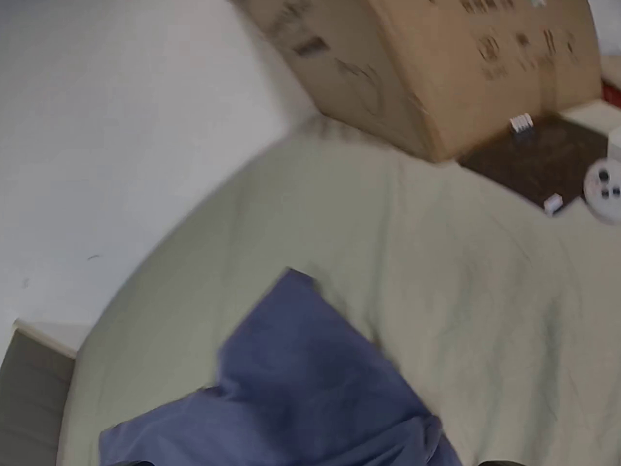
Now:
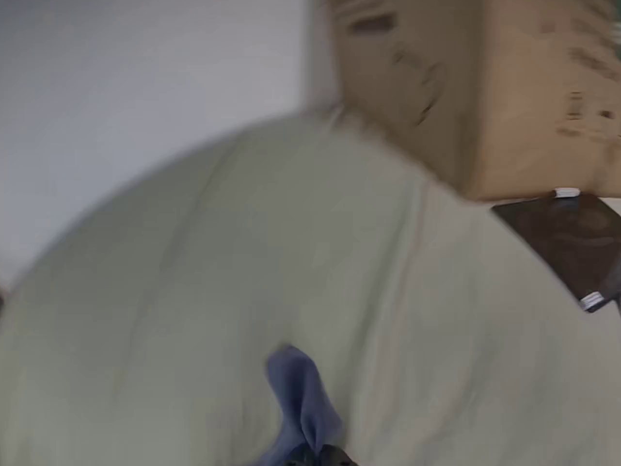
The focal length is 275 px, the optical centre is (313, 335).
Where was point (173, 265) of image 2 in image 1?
[231, 282]
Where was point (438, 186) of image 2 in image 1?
[412, 160]
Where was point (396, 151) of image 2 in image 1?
[373, 142]
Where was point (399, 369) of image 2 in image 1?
[409, 296]
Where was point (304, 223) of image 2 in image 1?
[320, 222]
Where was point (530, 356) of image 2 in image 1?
[504, 259]
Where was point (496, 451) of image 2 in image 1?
[493, 330]
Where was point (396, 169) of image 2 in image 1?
[377, 158]
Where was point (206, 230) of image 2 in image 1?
[248, 250]
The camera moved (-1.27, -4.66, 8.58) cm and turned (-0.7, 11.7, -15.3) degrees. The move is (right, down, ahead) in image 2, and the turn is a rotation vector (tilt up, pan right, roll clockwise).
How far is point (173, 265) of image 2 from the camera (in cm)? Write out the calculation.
In image 1: (231, 282)
Lens distortion: too large to triangulate
Depth by eye ≈ 30.2 cm
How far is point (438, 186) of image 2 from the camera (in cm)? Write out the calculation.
In image 1: (412, 160)
Lens distortion: too large to triangulate
Depth by eye ≈ 28.8 cm
